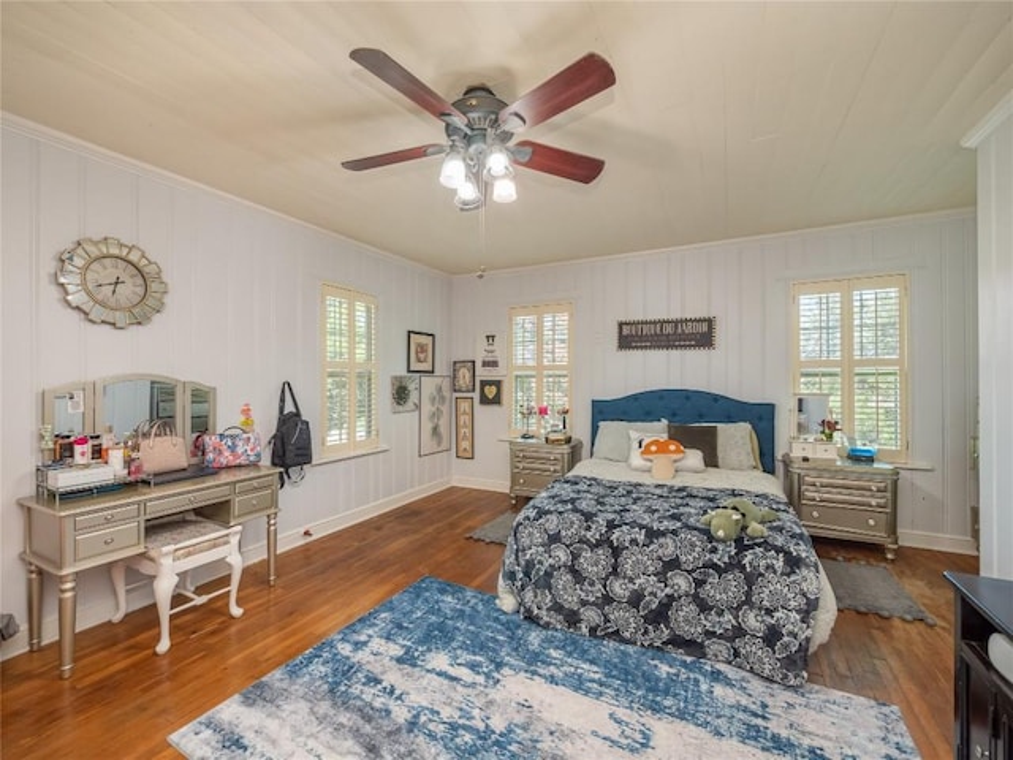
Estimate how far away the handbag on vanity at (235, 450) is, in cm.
310.9
